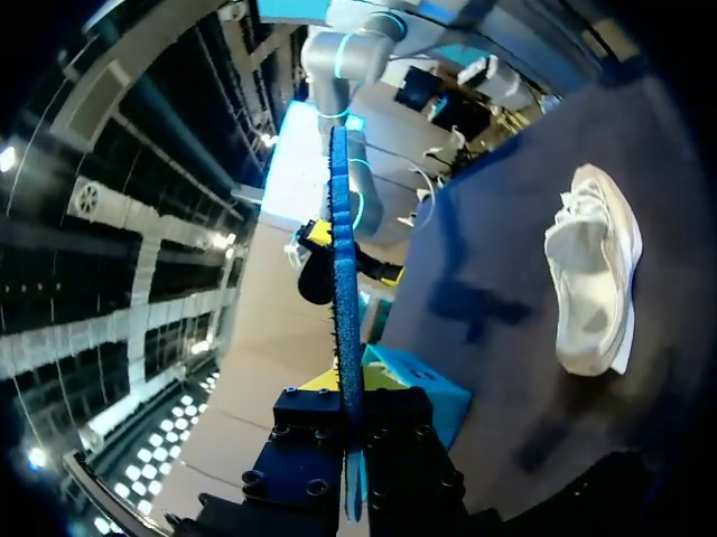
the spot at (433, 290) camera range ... 71.6 centimetres.
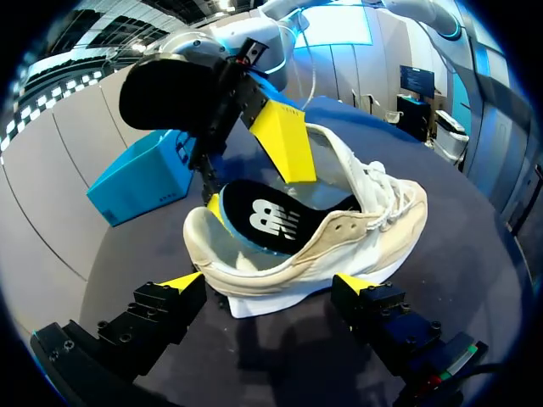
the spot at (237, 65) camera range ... 9.5 centimetres.
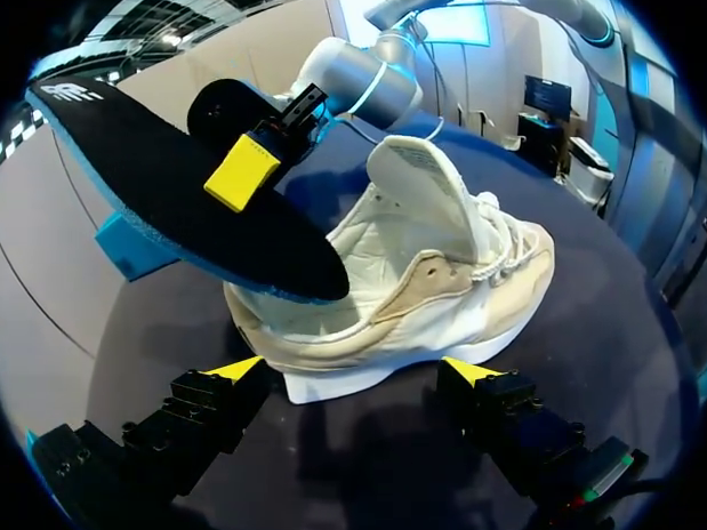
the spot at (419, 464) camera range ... 12.5 centimetres.
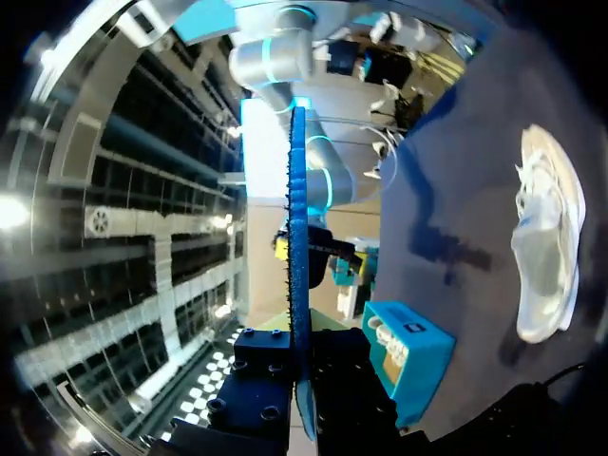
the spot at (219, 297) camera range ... 643.8 centimetres.
